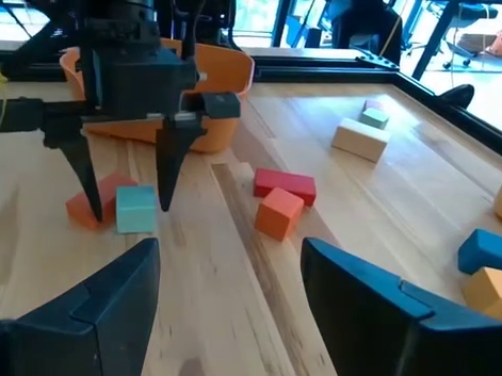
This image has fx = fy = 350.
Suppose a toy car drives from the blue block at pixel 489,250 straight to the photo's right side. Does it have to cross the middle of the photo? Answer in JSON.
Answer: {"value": "no"}
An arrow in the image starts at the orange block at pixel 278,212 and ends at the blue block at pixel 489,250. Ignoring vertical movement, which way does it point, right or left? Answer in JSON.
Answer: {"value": "right"}
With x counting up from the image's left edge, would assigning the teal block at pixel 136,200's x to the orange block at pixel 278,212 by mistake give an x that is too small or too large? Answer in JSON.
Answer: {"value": "too small"}
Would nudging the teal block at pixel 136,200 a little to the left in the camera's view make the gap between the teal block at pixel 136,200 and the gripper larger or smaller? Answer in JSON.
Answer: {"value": "larger"}
